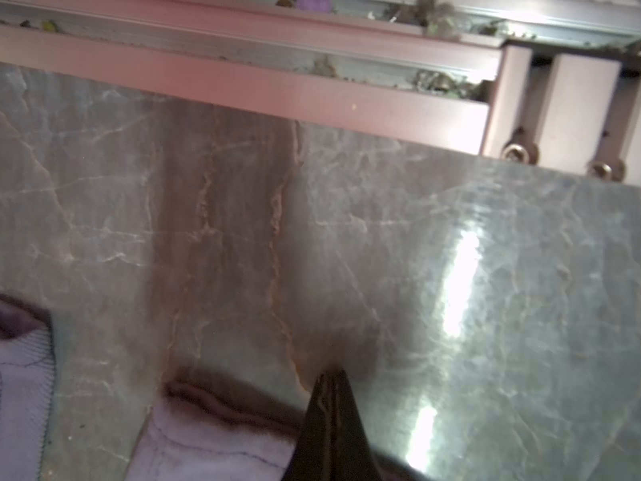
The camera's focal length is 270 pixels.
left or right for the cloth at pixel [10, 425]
The cloth at pixel [10, 425]? left.
